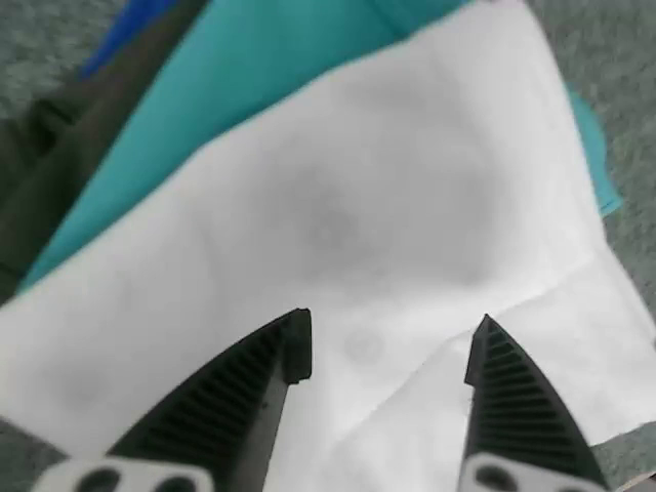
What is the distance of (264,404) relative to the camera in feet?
0.333

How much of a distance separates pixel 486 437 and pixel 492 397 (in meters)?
0.011

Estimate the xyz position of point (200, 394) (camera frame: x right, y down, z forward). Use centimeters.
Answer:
(-2.8, 3.0, 9.6)

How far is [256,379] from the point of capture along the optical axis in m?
0.103

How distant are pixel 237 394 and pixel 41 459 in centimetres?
15.2

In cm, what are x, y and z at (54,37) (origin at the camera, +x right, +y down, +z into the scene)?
(-10.7, -7.9, 17.5)

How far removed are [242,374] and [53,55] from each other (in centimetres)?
15.1

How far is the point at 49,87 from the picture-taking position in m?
0.177

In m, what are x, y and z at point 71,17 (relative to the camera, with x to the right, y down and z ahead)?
(-0.101, -0.087, 0.175)

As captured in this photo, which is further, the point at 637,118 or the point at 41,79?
the point at 637,118

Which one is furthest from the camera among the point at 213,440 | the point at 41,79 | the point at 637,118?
the point at 637,118

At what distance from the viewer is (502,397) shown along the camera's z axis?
94mm

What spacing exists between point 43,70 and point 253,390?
0.509 ft

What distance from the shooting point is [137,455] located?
3.14 inches

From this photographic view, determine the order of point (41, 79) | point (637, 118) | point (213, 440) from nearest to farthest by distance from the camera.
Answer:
point (213, 440), point (41, 79), point (637, 118)

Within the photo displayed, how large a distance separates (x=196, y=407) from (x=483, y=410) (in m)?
0.057

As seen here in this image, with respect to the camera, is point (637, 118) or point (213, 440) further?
point (637, 118)

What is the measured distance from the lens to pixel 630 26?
0.272 m

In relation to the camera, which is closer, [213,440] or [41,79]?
[213,440]

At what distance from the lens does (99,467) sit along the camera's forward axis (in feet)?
0.243

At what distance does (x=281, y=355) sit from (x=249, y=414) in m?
0.021

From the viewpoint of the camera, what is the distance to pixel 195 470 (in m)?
0.077

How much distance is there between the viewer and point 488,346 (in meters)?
0.110
